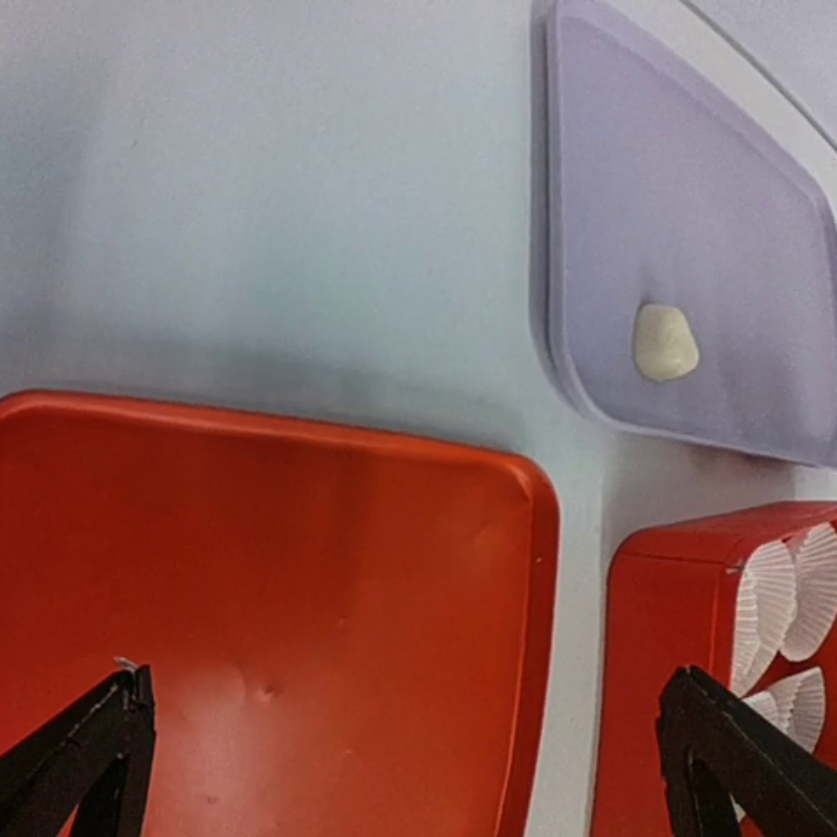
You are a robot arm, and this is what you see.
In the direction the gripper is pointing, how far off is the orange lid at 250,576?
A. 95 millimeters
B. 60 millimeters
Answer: B.
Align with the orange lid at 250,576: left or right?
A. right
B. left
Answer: B.
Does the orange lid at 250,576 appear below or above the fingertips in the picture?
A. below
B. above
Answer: B.
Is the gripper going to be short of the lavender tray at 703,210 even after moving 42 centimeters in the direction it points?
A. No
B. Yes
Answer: A.
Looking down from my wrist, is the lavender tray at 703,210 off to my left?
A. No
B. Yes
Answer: A.
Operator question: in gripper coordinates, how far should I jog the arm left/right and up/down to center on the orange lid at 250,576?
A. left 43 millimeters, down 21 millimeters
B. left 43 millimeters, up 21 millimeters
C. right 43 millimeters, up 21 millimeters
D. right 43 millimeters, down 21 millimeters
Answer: A.
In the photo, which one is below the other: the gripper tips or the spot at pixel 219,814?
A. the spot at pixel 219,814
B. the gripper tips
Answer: A.
